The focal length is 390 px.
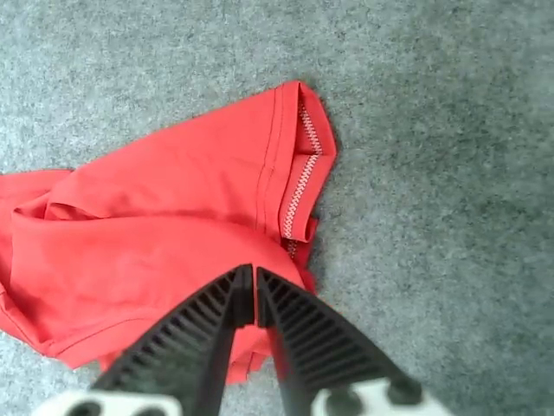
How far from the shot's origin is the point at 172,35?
10.68 inches

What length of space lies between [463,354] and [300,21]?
239mm

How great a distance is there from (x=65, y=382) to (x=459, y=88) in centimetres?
34.3

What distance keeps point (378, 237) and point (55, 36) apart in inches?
10.64

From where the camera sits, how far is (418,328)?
253 millimetres

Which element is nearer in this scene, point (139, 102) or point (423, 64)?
point (423, 64)

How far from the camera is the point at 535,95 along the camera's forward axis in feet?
0.783

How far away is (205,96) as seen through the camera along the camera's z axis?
0.882 feet

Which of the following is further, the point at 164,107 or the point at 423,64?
the point at 164,107

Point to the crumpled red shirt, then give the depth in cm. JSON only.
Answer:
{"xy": [174, 217], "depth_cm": 24.3}

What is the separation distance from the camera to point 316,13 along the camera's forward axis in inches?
10.10

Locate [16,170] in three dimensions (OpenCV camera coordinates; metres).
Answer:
(-0.194, -0.029, 0.292)

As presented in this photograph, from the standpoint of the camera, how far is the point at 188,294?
24.0 centimetres

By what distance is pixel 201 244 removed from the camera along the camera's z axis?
0.238 m

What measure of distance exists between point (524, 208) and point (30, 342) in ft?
1.090

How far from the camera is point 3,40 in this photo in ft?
0.956

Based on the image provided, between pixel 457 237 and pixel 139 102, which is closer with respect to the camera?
pixel 457 237

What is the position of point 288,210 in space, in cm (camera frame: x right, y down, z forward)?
(0.8, 0.1, 23.9)
